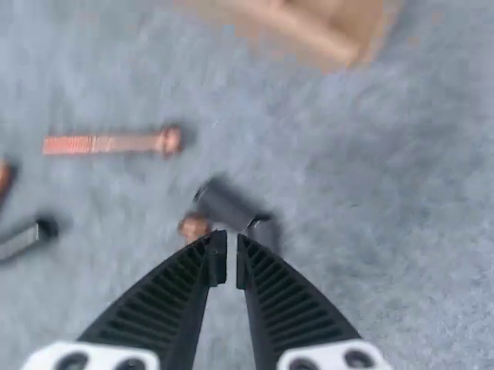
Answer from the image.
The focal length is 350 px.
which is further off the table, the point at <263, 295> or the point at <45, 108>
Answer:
the point at <263, 295>
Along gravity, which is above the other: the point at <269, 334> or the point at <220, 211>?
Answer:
the point at <269, 334>
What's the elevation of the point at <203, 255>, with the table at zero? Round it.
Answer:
approx. 10 cm
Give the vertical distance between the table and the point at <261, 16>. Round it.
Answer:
approx. 7 cm
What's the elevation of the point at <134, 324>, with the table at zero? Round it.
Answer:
approx. 13 cm
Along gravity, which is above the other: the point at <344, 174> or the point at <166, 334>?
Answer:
the point at <166, 334>
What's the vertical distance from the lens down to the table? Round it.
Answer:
approx. 21 cm
